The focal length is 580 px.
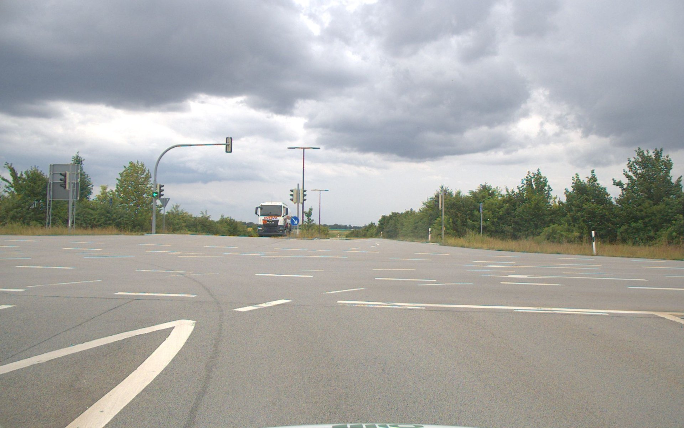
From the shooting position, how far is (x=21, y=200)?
1567 inches

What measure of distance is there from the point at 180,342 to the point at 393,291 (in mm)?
5680

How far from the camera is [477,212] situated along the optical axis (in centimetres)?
4380

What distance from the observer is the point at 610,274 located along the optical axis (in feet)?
54.4

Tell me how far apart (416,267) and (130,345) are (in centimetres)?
1156

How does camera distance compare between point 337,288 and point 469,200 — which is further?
point 469,200

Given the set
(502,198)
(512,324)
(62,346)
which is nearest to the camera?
(62,346)

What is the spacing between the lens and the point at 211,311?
8821mm

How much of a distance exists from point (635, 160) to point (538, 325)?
121ft

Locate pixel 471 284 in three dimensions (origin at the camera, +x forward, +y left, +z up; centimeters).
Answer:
(1306, -280, -161)

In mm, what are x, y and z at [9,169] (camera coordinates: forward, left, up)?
(41997, 24727, 2838)

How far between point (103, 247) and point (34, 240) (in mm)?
6227

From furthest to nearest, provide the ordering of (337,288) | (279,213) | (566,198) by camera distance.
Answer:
(279,213)
(566,198)
(337,288)

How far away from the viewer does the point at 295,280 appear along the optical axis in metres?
13.1

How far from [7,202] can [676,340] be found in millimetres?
42488

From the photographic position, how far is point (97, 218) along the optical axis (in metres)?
41.4

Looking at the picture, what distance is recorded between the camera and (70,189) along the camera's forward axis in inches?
1256

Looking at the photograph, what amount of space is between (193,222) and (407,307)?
47661 mm

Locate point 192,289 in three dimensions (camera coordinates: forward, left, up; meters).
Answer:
(11.21, 3.02, -1.46)

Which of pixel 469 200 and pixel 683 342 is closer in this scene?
pixel 683 342

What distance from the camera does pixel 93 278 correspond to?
12.6m

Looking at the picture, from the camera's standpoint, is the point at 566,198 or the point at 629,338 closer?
the point at 629,338

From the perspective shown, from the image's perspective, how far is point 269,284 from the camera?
12.3 m
